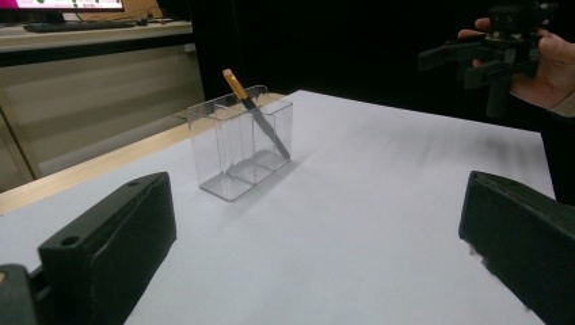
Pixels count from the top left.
How long would a straight line from the holder at (240, 137) to the pen at (244, 98) be? Measure in cm.

Approximately 8.0 cm.

teleop here, will the holder fit between the pads at 7.8 cm open? (yes/no)

no

Which one is more in the foreground, the holder or the pen at (244, 98)?

The holder, by the look of it.

